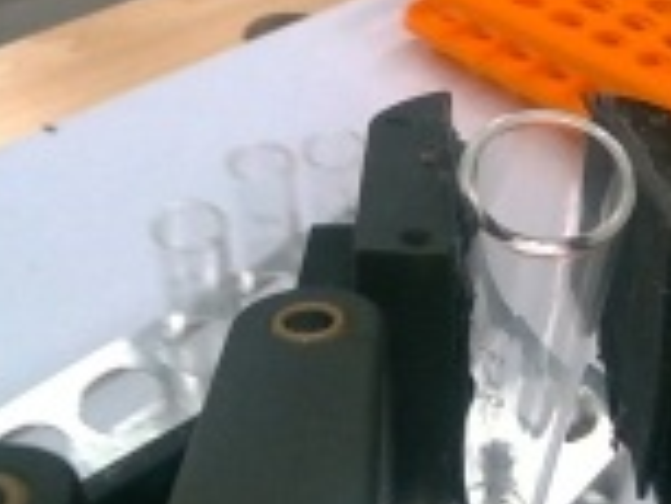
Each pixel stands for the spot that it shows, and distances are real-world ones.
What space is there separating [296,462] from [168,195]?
1.085 feet

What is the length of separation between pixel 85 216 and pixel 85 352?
6.7cm

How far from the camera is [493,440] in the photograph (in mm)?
100

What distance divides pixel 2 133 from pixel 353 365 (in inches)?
16.01

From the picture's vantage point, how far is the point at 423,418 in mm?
83

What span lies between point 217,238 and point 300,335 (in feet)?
0.435

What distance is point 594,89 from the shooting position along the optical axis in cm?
40.4

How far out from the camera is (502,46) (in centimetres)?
43.2

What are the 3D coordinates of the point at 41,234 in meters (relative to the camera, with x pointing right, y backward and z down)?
(-0.108, -0.365, -0.007)

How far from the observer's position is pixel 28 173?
0.391 meters

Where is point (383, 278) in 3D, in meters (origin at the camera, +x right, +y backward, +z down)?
(0.004, -0.080, 0.002)

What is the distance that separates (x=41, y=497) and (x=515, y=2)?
1.276ft

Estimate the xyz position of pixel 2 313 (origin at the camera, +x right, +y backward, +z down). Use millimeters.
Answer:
(-112, -337, 20)

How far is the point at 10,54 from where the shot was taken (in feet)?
1.605

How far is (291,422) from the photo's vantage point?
6.4 cm

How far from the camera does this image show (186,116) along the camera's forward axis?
42.2 centimetres

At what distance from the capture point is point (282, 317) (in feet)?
0.250
